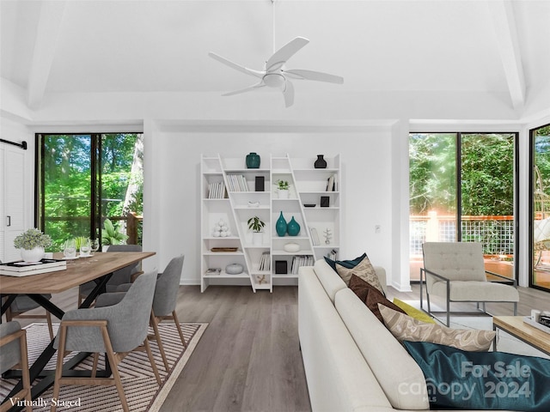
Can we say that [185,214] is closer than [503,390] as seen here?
No

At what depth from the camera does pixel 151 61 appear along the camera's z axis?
170 inches

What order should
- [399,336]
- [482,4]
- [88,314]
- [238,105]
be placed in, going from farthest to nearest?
[238,105]
[482,4]
[88,314]
[399,336]

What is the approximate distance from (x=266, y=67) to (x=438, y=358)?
2.59 metres

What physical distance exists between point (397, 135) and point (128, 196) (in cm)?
444

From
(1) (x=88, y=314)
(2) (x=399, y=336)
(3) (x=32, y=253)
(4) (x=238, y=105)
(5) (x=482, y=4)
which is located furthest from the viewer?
(4) (x=238, y=105)

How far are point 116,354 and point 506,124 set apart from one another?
589 cm

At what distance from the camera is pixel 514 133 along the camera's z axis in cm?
520

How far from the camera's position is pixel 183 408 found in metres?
1.91

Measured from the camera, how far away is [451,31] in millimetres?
3904

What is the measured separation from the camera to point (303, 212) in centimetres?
487

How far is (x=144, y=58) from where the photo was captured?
4.28 m

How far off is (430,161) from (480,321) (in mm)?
2691

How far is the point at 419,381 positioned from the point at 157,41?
4.49 metres

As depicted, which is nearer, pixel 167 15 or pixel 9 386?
pixel 9 386

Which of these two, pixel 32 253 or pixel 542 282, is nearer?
pixel 32 253

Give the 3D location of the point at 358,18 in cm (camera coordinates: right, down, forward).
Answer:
(97, -218, 376)

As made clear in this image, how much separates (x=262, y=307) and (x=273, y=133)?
2.73 metres

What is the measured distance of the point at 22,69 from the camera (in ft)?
14.4

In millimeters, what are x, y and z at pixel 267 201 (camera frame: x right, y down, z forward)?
(-116, -75, 5156)

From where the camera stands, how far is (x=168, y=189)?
5.24m

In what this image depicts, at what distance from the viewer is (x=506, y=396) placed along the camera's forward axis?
0.87 metres

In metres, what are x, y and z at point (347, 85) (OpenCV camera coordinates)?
(1.05, -1.74, 4.67)
